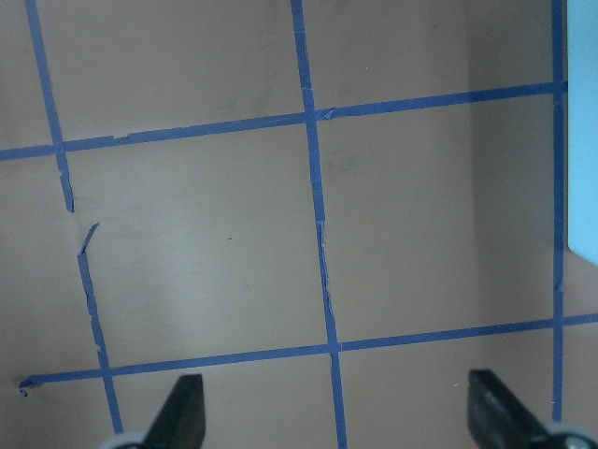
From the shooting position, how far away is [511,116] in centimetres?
41.4

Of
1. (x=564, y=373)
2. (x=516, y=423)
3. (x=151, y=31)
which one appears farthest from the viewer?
(x=564, y=373)

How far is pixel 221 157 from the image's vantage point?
0.421 meters

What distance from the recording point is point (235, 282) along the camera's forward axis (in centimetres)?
44.7

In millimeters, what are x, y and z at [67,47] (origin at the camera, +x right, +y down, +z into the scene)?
(-214, -165, 398)

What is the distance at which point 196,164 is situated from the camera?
0.422 m

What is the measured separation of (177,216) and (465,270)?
297mm

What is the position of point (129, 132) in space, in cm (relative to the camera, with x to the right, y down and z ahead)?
(-16.3, -8.9, 41.5)

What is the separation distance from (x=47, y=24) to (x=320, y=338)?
0.400m

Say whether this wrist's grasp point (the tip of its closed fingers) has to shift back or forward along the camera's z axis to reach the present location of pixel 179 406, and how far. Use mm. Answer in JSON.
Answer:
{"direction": "back", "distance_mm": 37}

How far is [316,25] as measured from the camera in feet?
1.300

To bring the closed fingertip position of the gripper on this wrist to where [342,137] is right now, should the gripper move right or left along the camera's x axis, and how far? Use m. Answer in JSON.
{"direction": "right", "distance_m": 0.029}

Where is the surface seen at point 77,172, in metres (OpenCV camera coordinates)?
(-0.217, -0.052, 0.422)

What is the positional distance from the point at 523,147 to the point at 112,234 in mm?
414

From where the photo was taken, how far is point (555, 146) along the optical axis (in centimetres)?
41.9

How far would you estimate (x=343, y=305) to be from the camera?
1.487 ft

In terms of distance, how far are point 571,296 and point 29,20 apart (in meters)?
0.595

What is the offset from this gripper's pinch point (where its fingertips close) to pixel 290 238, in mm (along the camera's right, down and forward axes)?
(-22, -45, 278)

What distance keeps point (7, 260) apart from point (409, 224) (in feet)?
1.345

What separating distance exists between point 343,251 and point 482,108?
0.628ft

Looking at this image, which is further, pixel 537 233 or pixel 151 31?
pixel 537 233

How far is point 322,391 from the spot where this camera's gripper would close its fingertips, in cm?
33.7

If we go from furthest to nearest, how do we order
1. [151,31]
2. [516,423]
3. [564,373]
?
[564,373], [151,31], [516,423]

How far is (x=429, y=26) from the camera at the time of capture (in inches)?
15.62

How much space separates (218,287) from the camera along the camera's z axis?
1.471 ft

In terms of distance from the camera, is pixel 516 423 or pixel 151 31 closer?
pixel 516 423
